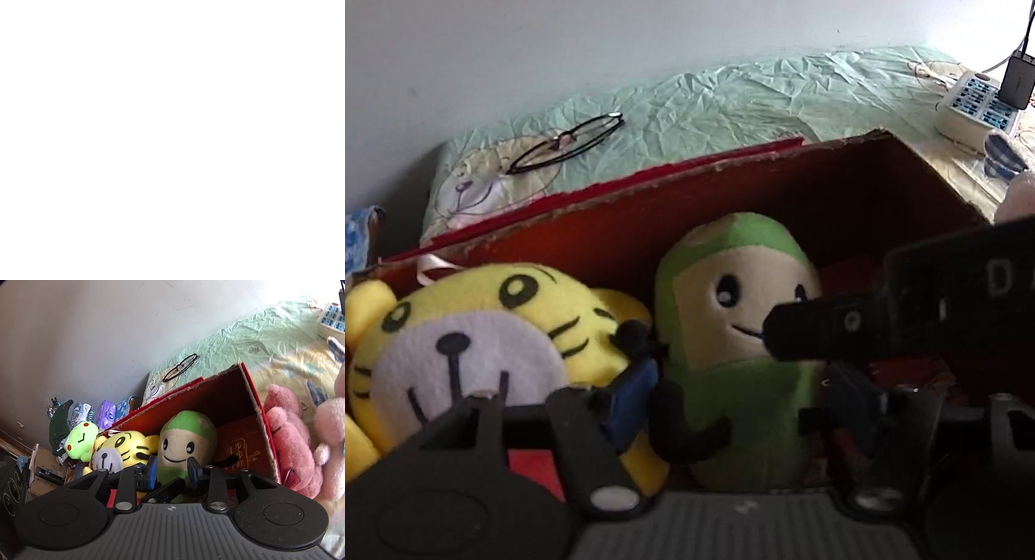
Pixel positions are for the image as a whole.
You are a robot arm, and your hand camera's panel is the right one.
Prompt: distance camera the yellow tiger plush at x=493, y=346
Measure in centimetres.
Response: approximately 14.5 cm

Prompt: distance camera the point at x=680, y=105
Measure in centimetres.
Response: approximately 49.1 cm

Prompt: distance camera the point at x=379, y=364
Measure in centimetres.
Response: approximately 12.8 cm

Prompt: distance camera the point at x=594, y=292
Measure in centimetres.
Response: approximately 20.4 cm

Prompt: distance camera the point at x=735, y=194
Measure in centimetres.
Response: approximately 21.4 cm

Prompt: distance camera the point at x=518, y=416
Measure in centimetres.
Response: approximately 9.4 cm

